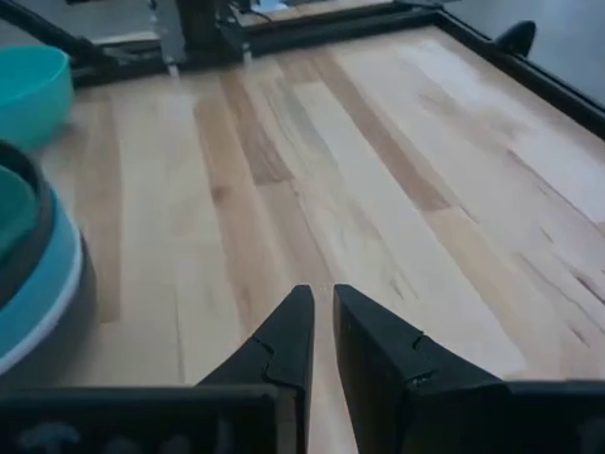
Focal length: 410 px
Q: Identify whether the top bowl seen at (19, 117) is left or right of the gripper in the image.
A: My answer: left.
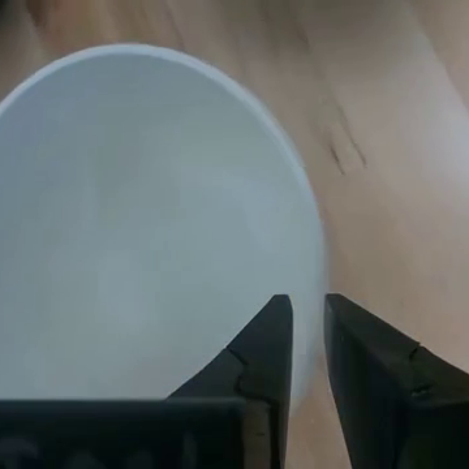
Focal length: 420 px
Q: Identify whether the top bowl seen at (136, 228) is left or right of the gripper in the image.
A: My answer: left.
